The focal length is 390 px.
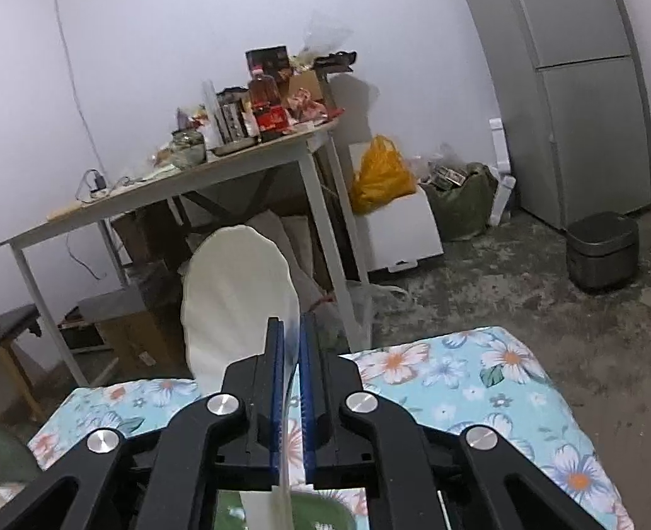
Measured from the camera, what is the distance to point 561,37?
46.94 inches

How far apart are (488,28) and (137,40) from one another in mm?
2059

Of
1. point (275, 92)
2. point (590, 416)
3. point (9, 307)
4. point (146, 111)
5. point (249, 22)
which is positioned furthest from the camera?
point (146, 111)

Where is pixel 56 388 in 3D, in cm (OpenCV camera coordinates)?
(-123.7, 61.5, 143.7)

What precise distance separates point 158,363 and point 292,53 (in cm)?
168.6

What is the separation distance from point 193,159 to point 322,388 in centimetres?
116.9

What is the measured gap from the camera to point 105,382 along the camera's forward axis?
4.610ft

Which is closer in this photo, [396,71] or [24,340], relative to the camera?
[24,340]

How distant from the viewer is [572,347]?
3.091ft

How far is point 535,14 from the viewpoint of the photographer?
117.3 cm

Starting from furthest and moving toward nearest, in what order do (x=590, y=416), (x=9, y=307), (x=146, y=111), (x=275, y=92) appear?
(x=146, y=111) > (x=9, y=307) > (x=275, y=92) > (x=590, y=416)

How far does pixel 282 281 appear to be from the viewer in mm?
124

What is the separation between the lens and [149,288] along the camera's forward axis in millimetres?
1296

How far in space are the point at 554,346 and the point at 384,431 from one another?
114.5 centimetres

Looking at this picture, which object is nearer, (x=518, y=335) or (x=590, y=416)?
(x=590, y=416)

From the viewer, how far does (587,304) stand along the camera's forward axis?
1.08 m

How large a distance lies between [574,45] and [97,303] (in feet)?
7.13

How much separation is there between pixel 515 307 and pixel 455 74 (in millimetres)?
1316

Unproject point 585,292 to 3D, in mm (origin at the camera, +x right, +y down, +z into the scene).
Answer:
(914, 113, 1140)

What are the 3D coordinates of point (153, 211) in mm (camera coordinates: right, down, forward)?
(-892, -270, 1868)

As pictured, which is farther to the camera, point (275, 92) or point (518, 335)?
point (275, 92)

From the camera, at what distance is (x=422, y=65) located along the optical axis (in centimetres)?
184.9

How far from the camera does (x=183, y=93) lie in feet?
6.65
